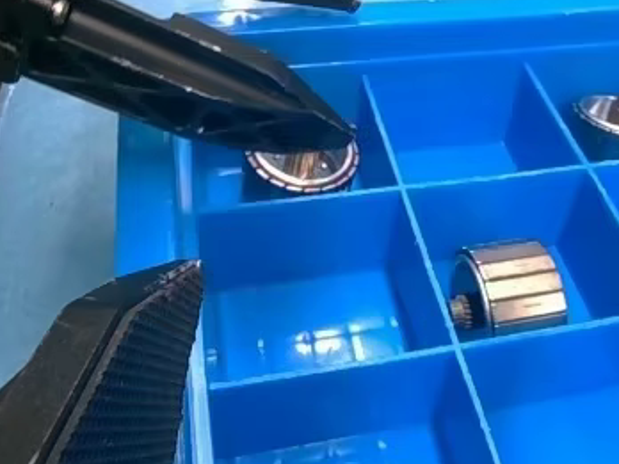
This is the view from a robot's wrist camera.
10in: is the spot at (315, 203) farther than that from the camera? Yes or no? No.
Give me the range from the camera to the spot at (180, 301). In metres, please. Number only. 0.097
